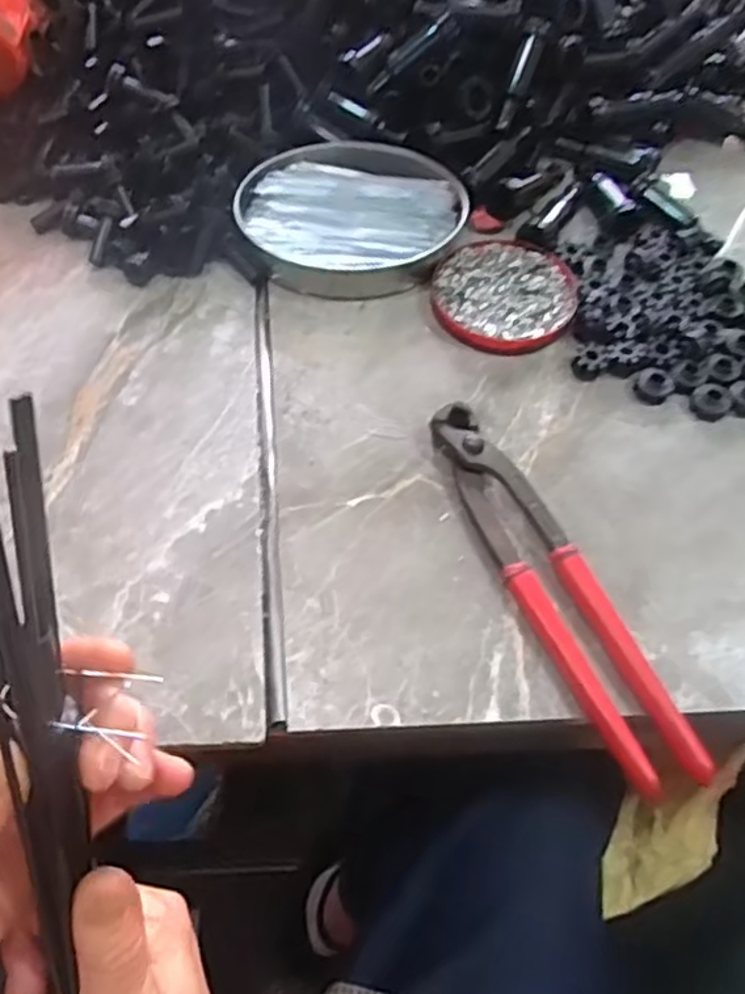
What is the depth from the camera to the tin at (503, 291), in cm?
47.5
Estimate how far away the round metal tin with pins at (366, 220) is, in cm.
50.4
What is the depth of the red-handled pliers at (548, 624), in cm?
38.4
